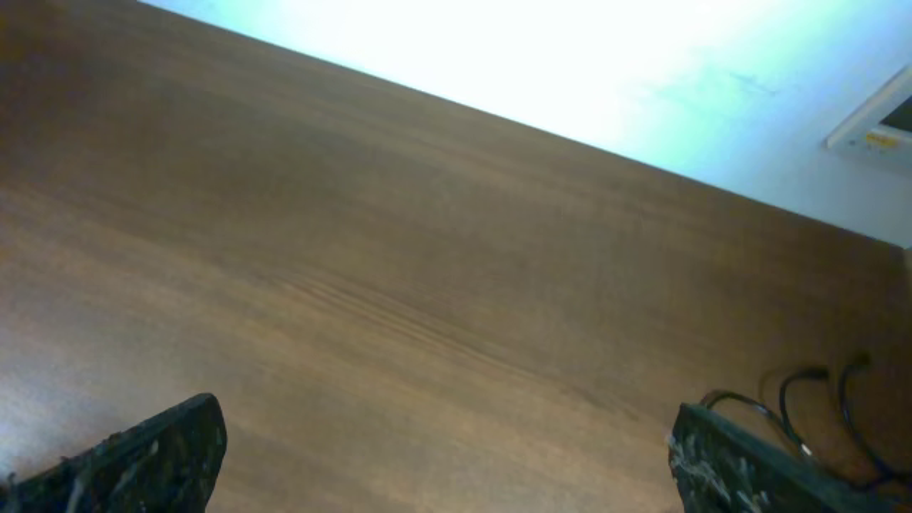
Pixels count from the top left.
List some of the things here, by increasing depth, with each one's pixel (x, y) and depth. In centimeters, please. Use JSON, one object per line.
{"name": "black cable", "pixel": [887, 473], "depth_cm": 56.0}
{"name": "black cable", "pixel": [811, 372], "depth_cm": 61.7}

